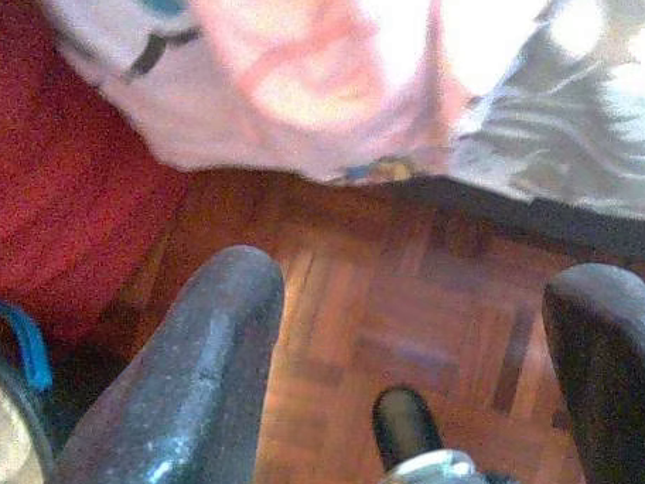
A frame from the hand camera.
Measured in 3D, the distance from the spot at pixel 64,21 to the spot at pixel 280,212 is 38.1 centimeters.
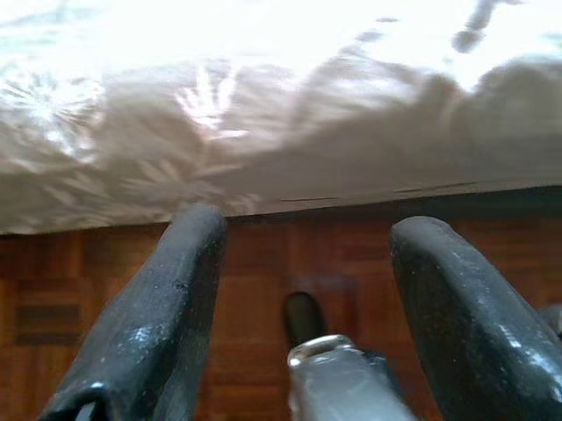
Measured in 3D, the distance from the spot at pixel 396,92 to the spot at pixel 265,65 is 9.8 centimeters.
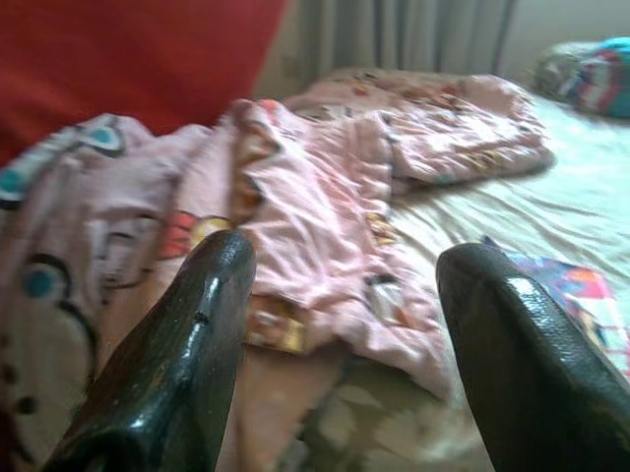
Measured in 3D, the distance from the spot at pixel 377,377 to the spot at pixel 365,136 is 39.0 centimeters.
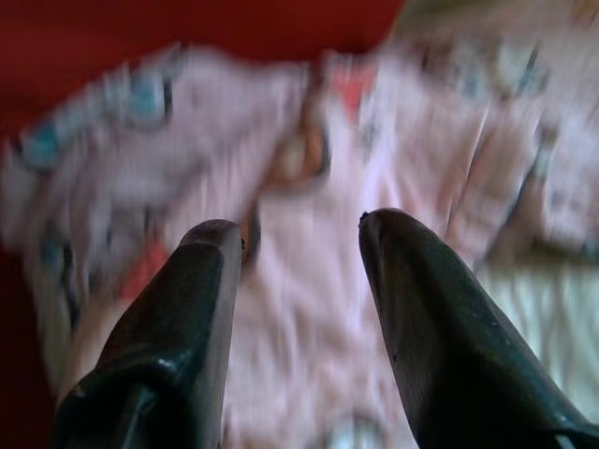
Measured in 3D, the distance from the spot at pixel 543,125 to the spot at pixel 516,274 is 15.5 centimeters.
